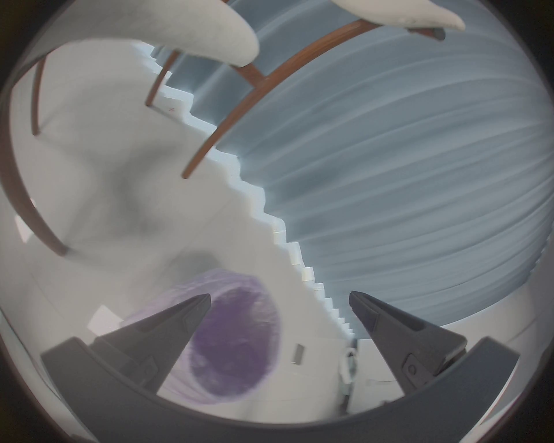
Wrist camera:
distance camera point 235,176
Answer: 26.2 inches
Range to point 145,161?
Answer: 13.7 inches
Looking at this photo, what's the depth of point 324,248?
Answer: 32.7 inches
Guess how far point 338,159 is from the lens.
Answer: 21.5 inches
